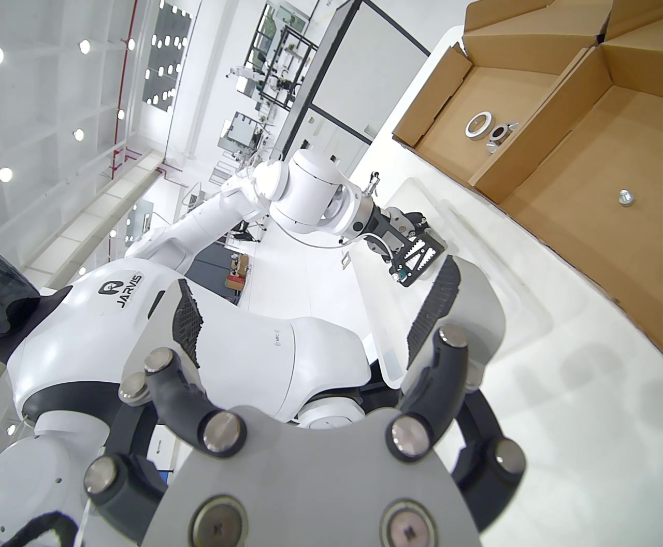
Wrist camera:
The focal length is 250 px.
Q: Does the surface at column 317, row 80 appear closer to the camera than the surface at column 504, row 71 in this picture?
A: no
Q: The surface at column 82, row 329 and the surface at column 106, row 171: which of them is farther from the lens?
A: the surface at column 106, row 171
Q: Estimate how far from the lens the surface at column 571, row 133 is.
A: 30 centimetres
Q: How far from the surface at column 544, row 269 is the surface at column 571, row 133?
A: 19 centimetres
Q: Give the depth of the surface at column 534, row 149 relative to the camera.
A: 31 centimetres
